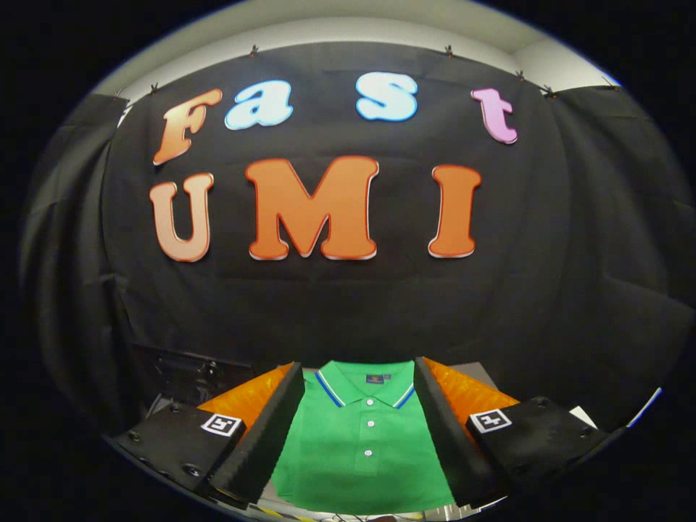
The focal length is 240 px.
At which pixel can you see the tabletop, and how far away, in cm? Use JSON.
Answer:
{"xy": [470, 369], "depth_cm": 39.3}

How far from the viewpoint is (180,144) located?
24.28 inches

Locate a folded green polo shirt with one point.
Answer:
(360, 453)

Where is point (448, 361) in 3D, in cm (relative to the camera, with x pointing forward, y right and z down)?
(83.0, 40.9, 47.0)

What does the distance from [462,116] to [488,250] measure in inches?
22.69

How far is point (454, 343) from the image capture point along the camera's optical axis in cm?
81.0

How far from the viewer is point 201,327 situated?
30.37 inches

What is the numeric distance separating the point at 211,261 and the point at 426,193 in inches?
28.68

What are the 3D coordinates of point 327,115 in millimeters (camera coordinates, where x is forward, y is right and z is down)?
(631, -73, -540)

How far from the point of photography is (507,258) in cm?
74.3

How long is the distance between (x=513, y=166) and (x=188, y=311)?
4.559ft

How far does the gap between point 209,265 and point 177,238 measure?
0.17 metres

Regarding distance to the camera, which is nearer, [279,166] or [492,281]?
[279,166]

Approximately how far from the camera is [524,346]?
2.798ft

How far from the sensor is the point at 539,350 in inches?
33.29

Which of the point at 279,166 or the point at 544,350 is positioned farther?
the point at 544,350

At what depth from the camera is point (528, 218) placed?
2.319ft

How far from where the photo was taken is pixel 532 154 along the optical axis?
652 mm
